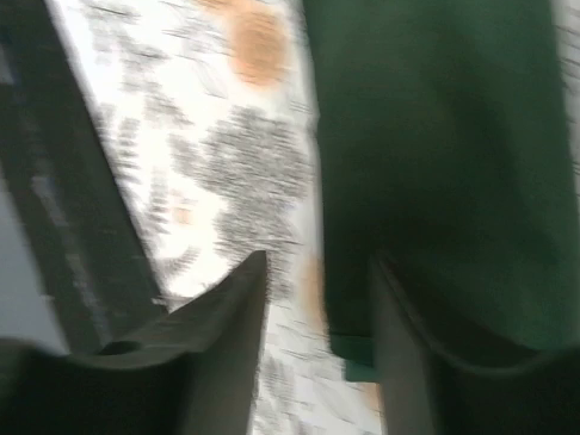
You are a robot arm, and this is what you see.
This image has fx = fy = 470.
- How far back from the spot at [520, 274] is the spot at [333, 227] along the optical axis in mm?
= 36
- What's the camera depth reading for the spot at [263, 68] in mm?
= 183
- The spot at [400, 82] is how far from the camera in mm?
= 147
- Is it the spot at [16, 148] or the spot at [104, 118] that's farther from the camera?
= spot at [16, 148]
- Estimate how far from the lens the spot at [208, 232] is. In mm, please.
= 224
